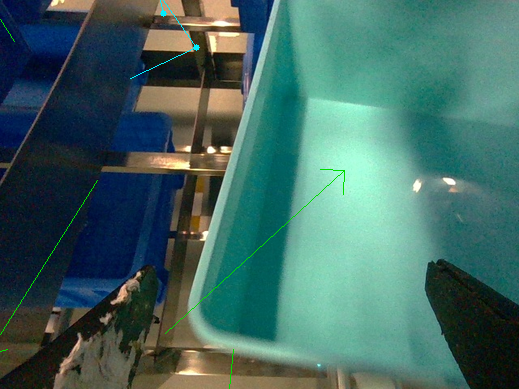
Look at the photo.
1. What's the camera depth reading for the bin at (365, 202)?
about 0.25 meters
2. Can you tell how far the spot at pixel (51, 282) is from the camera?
about 0.24 meters
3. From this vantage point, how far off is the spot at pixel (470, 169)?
about 0.28 meters
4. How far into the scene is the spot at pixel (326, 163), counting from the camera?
about 0.27 meters
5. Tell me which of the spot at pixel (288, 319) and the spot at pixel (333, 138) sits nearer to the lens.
the spot at pixel (288, 319)
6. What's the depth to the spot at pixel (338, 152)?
about 0.27 meters
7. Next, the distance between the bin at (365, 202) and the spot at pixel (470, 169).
about 0.11 meters
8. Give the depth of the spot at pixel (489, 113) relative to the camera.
about 0.29 meters
